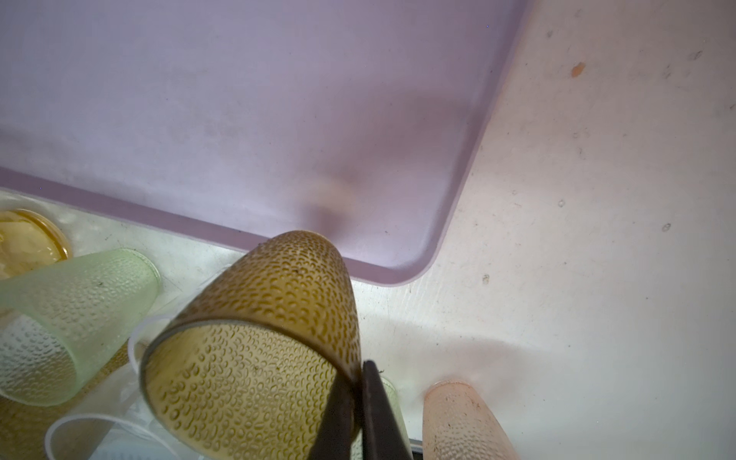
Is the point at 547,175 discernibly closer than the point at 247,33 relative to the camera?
No

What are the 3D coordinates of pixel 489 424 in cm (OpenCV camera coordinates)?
(10.2, 13.9, 19.6)

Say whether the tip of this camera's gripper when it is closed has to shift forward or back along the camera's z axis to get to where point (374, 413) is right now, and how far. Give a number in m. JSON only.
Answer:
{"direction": "back", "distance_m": 0.027}

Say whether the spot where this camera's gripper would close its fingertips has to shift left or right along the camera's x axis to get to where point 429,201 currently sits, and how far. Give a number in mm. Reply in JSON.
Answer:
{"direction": "right", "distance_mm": 50}

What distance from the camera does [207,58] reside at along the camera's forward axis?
154 millimetres

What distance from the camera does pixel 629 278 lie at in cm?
19.7

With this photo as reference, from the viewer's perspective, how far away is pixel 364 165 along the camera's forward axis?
0.563ft

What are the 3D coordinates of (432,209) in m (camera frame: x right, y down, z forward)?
(0.053, -0.013, 0.180)

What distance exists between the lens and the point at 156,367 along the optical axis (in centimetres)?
8.9

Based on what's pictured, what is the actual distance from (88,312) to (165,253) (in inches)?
2.42

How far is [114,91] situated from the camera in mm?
162

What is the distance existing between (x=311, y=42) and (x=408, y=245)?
13.6 centimetres

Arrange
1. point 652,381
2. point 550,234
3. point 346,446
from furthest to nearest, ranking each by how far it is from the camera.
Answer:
point 652,381 → point 550,234 → point 346,446

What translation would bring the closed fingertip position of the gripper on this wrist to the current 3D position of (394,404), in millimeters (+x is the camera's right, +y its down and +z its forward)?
(34, 99, 141)

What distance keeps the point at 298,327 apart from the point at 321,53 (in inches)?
5.67

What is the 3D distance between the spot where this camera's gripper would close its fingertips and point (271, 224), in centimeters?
12.6

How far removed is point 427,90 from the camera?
155 mm

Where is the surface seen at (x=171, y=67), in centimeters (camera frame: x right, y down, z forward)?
(-11.3, -9.2, 15.7)

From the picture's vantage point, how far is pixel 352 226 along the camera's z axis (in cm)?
18.7

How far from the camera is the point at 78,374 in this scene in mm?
145

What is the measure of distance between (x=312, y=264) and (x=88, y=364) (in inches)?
6.08

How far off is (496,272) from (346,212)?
124 mm

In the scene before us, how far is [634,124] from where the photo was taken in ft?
0.53

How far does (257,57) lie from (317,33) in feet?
0.13

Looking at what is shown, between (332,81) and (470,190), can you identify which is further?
(470,190)

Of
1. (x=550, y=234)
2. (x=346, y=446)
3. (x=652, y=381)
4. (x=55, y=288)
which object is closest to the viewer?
(x=346, y=446)

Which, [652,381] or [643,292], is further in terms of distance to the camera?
[652,381]
